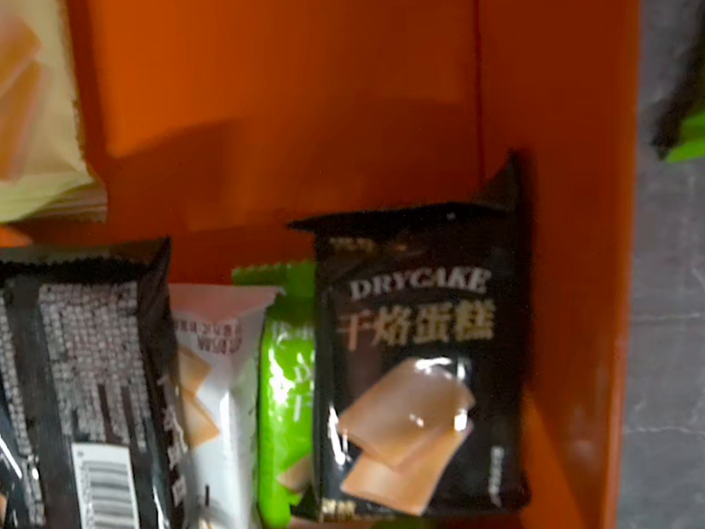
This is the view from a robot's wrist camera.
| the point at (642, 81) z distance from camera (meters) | 0.15 |
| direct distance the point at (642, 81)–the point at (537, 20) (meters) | 0.05 |
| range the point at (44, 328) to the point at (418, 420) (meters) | 0.08 |
